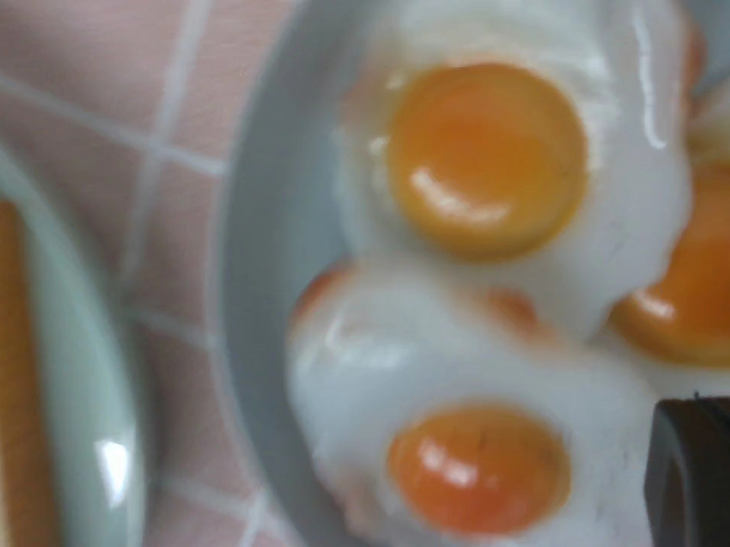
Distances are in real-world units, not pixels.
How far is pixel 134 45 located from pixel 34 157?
0.124 feet

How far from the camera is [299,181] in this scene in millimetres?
158

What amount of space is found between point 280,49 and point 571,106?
2.54 inches

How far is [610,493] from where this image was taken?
129mm

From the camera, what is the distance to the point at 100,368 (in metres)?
0.175

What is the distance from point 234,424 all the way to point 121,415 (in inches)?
1.10

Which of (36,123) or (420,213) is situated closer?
(420,213)

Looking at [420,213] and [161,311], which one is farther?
[161,311]

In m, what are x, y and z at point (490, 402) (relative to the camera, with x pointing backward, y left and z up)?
(-0.128, -0.024, -0.024)

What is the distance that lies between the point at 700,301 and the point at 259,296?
96 millimetres

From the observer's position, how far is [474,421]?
0.421ft

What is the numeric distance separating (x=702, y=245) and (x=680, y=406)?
3.7cm

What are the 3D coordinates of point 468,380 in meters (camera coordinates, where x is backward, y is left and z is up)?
(-0.128, -0.019, -0.020)

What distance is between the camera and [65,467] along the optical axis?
0.187 meters

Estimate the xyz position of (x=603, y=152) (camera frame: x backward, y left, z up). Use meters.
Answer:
(-0.126, -0.044, 0.023)

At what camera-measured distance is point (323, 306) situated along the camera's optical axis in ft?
0.447

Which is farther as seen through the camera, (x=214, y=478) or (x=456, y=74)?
(x=214, y=478)

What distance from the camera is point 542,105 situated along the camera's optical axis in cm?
12.5

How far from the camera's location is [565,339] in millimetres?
127

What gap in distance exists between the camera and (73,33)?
0.536 ft
